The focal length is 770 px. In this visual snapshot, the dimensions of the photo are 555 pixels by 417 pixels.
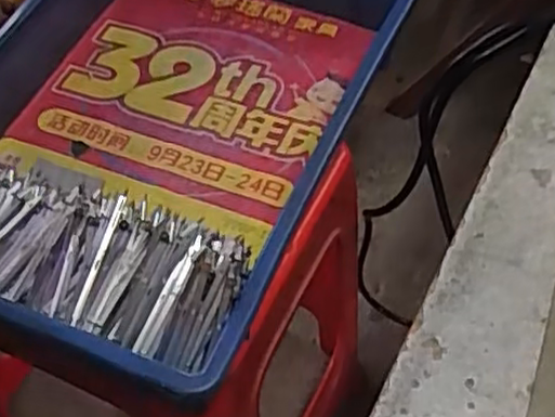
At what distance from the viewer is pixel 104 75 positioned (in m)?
0.653

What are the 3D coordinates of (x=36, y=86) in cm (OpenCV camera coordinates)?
(-20.5, -10.4, 65.0)

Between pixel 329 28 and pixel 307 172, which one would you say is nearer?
pixel 307 172

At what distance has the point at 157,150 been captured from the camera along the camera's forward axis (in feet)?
2.001

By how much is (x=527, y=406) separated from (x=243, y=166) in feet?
1.085

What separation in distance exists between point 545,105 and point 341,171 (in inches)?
9.28

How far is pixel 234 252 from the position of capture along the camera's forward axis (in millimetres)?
456

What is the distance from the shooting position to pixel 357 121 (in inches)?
49.48

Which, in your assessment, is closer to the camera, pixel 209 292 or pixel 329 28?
pixel 209 292

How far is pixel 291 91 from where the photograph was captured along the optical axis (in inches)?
25.48

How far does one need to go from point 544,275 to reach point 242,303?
18.0 centimetres

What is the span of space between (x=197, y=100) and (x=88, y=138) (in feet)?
0.312

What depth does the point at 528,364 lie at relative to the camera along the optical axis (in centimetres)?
33.3

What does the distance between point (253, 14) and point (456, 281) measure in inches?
16.21

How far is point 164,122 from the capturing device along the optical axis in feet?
2.057

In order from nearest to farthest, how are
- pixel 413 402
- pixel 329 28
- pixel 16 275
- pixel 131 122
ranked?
pixel 413 402
pixel 16 275
pixel 131 122
pixel 329 28

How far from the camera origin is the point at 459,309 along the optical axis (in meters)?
0.350

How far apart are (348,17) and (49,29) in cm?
26.4

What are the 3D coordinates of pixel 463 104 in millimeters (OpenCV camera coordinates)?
(271, -150, 1175)

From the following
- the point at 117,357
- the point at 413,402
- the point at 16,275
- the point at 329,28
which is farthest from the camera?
the point at 329,28

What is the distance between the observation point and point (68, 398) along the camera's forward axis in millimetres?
969

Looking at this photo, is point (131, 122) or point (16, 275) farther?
point (131, 122)

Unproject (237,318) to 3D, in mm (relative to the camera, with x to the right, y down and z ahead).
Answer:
(-25, 67, 463)
